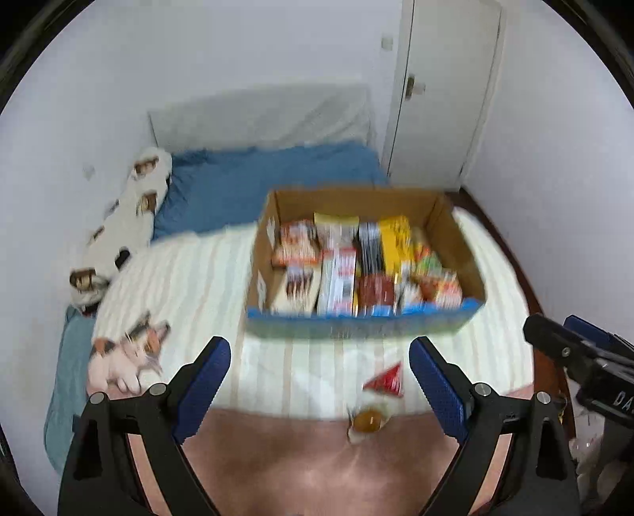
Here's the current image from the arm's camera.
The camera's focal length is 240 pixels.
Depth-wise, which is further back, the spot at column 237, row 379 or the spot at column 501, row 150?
the spot at column 501, row 150
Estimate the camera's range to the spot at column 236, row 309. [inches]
15.3 in
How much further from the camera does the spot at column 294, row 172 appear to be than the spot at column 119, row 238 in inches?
17.4 in
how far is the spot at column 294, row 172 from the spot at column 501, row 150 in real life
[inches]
63.9 in
